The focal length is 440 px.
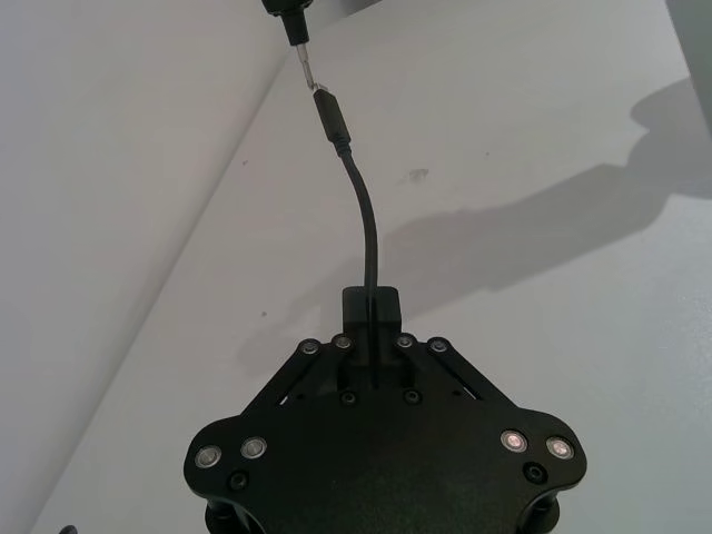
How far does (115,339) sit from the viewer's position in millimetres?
517

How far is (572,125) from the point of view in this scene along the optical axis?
13.48 inches

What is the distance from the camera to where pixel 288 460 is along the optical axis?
0.327 feet

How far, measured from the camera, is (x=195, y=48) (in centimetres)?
68.0

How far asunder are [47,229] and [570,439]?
1.782 ft

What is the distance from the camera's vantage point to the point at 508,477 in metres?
0.096

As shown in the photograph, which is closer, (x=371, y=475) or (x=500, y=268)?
(x=371, y=475)

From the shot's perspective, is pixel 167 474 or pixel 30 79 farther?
pixel 30 79

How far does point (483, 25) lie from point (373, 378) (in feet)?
1.708

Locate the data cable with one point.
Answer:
(367,224)

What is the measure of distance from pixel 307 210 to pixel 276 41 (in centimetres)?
56.8

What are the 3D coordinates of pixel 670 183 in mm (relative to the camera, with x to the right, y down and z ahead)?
(200, -55, 275)

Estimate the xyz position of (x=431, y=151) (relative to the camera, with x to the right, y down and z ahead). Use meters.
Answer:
(0.072, -0.110, 0.413)

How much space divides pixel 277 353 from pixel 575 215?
0.248 meters

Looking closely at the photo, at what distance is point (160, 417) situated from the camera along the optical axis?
0.393m

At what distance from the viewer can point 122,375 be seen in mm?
464

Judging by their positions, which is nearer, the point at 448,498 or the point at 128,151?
the point at 448,498

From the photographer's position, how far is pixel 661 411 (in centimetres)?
21.1
